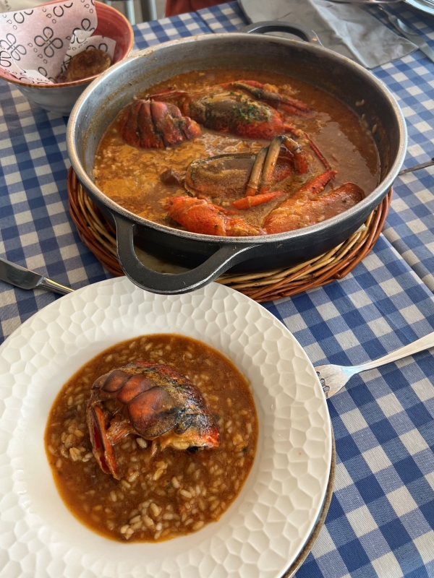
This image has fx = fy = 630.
1. whats closer to the camera the pan handle at [170, 278] or the wicker basket
a) the pan handle b) the wicker basket
a
2. The seafood stew in pan at [236, 154], length end to end?
a) 32.8 cm b) 19.0 cm c) 11.0 cm
a
3. What's the camera depth reading for the seafood stew in pan at [236, 154]?
a) 46.1 cm b) 70.4 cm
b
4. what is distance between the seafood stew in pan at [236, 154] and the wicker basket at [241, 283]
a) 3.4 cm b) 10.0 cm c) 17.2 cm d) 5.8 cm
c
